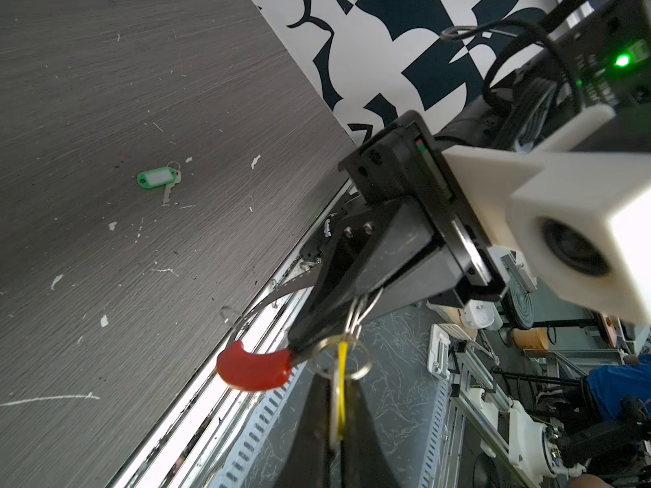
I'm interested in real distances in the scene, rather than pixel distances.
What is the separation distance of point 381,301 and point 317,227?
430mm

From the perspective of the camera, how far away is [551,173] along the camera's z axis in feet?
0.230

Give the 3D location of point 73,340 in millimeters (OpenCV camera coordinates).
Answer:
(-263, 93, 297)

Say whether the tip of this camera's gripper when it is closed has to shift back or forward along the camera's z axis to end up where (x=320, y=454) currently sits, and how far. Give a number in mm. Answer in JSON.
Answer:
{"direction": "back", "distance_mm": 33}

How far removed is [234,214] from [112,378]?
24.1 cm

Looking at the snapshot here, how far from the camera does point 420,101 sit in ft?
2.047

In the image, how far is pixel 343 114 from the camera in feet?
2.405

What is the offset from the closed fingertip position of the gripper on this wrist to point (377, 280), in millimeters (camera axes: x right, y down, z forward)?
(20, -33, 22)

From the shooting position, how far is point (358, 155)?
0.141m

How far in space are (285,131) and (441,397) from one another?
2.145 feet

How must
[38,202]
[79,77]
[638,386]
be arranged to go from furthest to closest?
[638,386]
[79,77]
[38,202]

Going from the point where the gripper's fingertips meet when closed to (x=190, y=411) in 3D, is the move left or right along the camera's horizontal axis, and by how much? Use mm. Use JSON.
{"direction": "left", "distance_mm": 165}

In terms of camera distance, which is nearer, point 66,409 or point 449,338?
point 66,409

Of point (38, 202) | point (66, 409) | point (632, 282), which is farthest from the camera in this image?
point (38, 202)

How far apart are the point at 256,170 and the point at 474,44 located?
1.585ft

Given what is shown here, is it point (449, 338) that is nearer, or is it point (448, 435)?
point (448, 435)

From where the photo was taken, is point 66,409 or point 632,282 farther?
point 66,409

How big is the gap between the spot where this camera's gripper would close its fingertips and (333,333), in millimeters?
22

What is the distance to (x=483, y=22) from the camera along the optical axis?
1.602 ft

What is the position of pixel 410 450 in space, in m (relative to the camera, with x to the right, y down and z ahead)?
(0.166, 0.371, 0.534)

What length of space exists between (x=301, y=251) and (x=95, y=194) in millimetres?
294

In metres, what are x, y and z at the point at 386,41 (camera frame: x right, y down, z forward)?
(0.136, -0.418, 0.582)

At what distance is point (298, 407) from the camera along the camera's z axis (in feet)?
1.386

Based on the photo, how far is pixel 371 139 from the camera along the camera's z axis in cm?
13.9

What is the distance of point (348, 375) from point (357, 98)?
723 mm

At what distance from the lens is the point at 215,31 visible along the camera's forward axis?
20.30 inches

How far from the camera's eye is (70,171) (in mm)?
330
